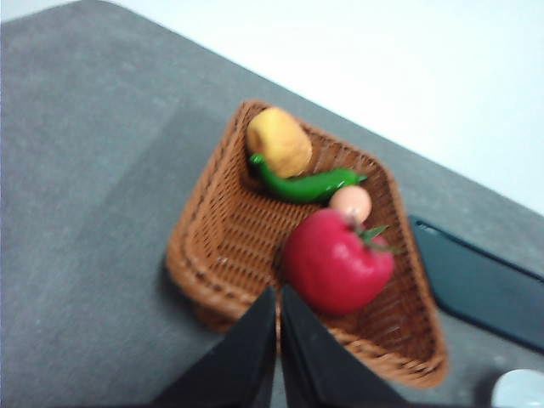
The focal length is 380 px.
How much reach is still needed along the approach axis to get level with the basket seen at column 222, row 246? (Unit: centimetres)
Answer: 18
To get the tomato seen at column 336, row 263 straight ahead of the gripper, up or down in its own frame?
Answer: down
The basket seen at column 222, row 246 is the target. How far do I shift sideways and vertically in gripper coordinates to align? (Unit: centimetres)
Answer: left: 5, down: 7
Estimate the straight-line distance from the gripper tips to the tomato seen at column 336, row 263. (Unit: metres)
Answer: 0.15
